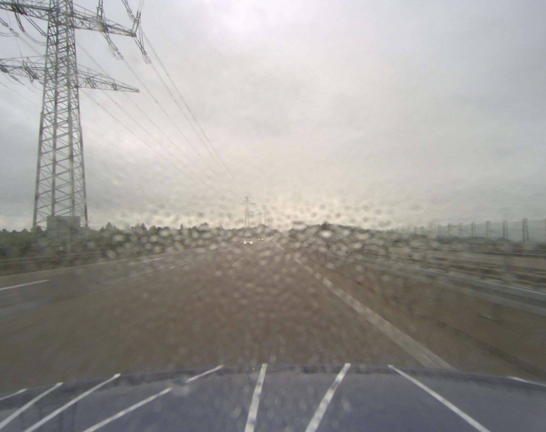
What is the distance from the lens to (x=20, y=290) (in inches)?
335

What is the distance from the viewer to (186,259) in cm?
2005

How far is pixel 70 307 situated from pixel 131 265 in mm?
11455

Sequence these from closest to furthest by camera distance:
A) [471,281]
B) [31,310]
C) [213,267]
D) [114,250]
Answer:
[31,310] < [471,281] < [213,267] < [114,250]

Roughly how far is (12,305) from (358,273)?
11.3 m

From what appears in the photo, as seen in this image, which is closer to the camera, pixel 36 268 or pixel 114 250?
pixel 36 268

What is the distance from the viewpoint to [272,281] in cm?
917

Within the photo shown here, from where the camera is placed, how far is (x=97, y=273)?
12854 millimetres

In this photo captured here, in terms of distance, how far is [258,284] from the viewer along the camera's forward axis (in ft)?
28.2

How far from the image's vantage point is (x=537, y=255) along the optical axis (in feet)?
75.5

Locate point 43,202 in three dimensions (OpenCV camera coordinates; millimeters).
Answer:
(-43504, -2499, 45691)

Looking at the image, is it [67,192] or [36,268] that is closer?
[36,268]

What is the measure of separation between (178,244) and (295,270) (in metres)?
33.7

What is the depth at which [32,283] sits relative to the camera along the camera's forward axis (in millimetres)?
9998

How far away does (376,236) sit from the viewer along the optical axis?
5848cm

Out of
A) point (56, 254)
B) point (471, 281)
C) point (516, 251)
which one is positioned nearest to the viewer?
point (471, 281)

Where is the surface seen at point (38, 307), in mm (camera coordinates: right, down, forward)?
(-6323, 2463, 6195)

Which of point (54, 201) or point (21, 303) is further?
point (54, 201)

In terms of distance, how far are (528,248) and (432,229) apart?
15.9m

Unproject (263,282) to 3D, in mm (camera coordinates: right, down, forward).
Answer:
(-383, 2458, 8803)

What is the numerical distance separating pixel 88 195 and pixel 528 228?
6917 cm

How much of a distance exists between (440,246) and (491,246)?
8.32 m

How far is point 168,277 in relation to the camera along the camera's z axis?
35.9 ft
